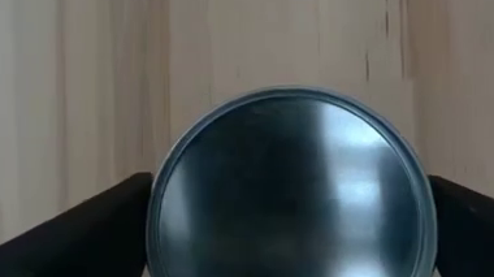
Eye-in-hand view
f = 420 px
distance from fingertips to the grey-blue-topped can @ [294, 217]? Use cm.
1.2 centimeters

